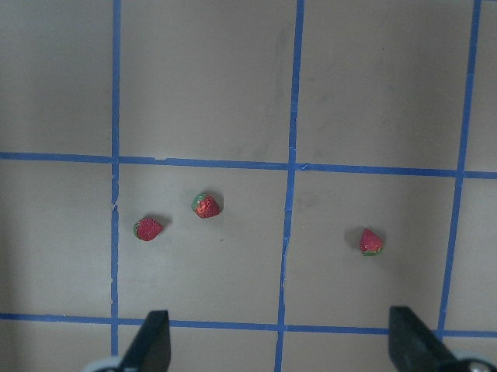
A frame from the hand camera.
<question>How far do I need to slide sideways to line up with the red strawberry at (371, 244)? I need it in inches.</question>
<answer>For the red strawberry at (371, 244): 5.9 inches to the right.</answer>
<question>how far in front of the tool tip is the red strawberry at (371, 244), along the approach
I need it in inches.</question>
<answer>The red strawberry at (371, 244) is 12.7 inches ahead.</answer>
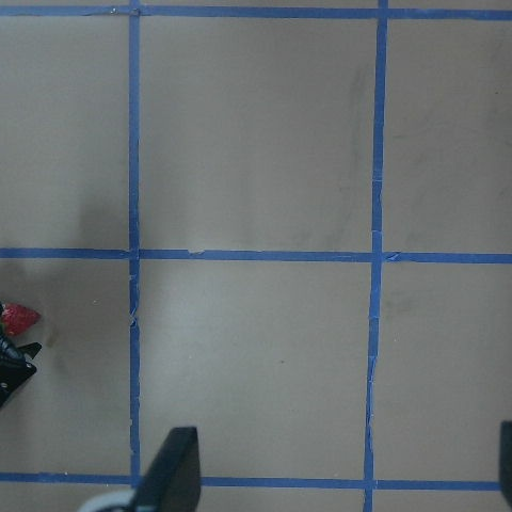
<question>How far do I need to slide sideways to line up with the red strawberry? I need it in inches.</question>
<answer>For the red strawberry: 11.7 inches to the left.</answer>
<question>how far in front of the tool tip is the red strawberry, along the approach
I need it in inches.</question>
<answer>The red strawberry is 12.3 inches ahead.</answer>
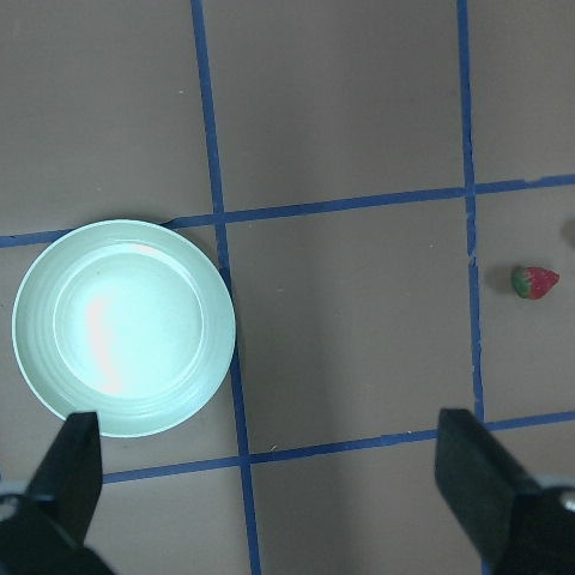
<question>How far do I need to slide sideways to line up with the red strawberry at (533, 282)? I need it in inches.</question>
<answer>For the red strawberry at (533, 282): 10.3 inches to the right.</answer>
<question>how far in front of the tool tip is the red strawberry at (533, 282), along the approach
I need it in inches.</question>
<answer>The red strawberry at (533, 282) is 14.3 inches ahead.</answer>
